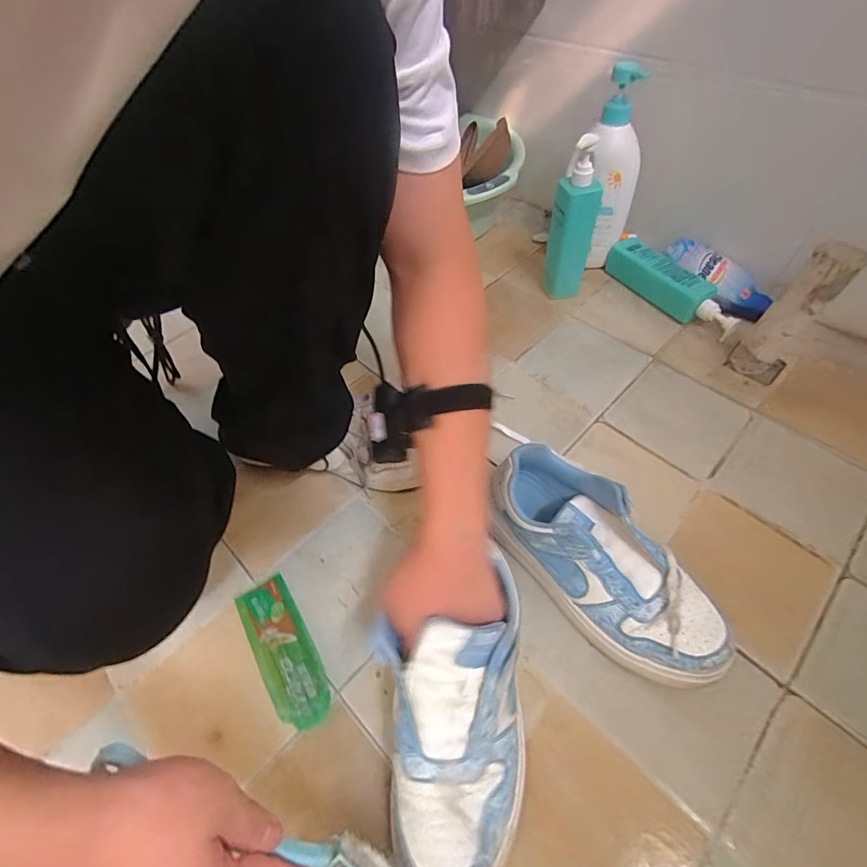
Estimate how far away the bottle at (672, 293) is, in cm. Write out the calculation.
Opposite edges: (611, 248), (734, 329)
Physical size across the line of sight ~ 23.8 cm
Apparent size = sqrt((734 - 611)**2 + (329 - 248)**2) = 147 px
Focal length ~ 440 px
Distance from the camera = focal length * physical size / apparent size = 440 * 23.8 / 147 = 71.2 cm
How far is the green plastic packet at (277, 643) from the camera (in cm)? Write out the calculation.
Opposite edges: (255, 587), (315, 727)
Physical size across the line of sight ~ 15.0 cm
Apparent size = sqrt((315 - 255)**2 + (727 - 587)**2) = 152 px
Distance from the camera = focal length * physical size / apparent size = 440 * 15.0 / 152 = 43.4 cm
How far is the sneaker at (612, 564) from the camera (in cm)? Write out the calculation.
Opposite edges: (508, 454), (711, 683)
Physical size across the line of sight ~ 29.9 cm
Apparent size = sqrt((711 - 508)**2 + (683 - 454)**2) = 306 px
Distance from the camera = focal length * physical size / apparent size = 440 * 29.9 / 306 = 43.0 cm
